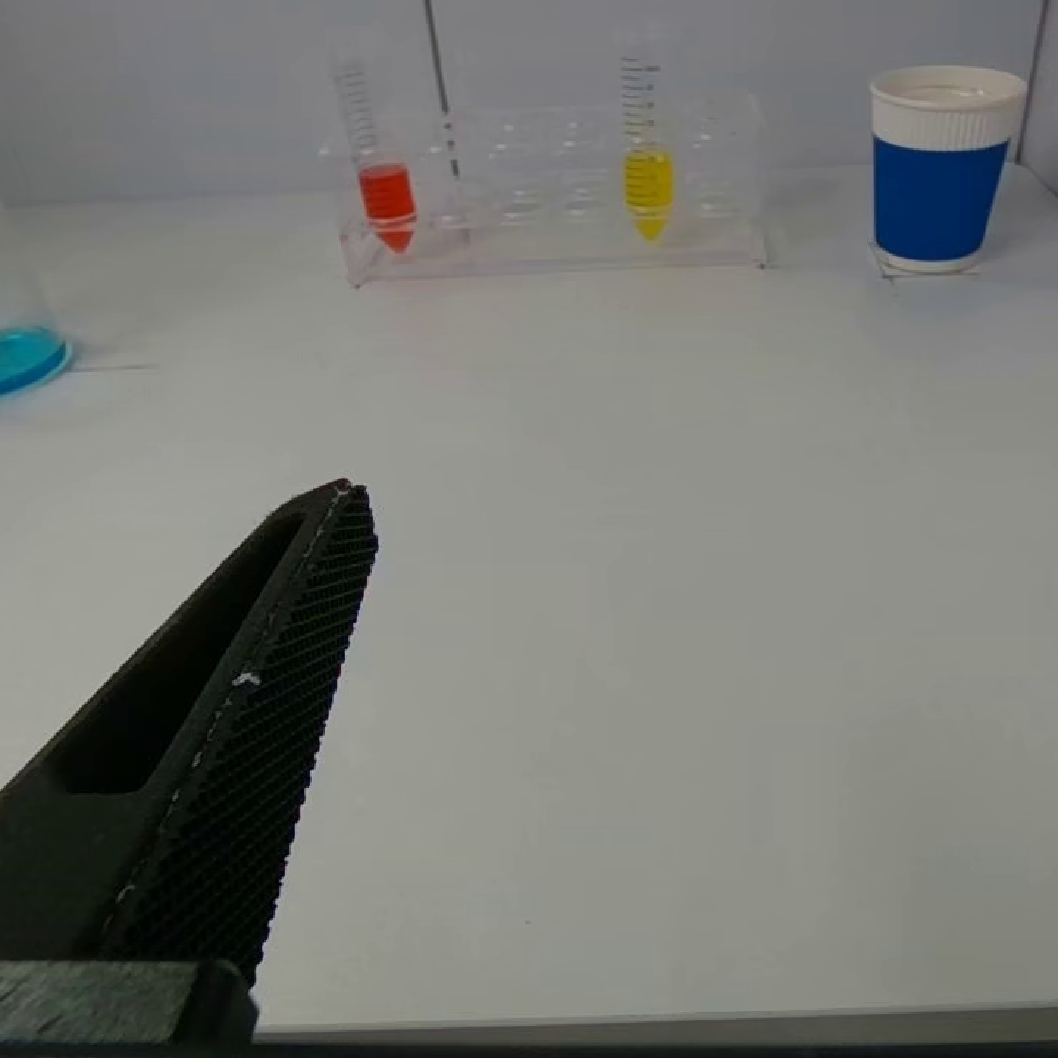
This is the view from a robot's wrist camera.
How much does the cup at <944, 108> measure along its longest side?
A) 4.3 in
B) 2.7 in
A
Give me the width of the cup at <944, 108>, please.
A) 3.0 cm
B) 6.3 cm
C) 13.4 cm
B
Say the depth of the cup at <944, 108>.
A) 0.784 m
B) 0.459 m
B
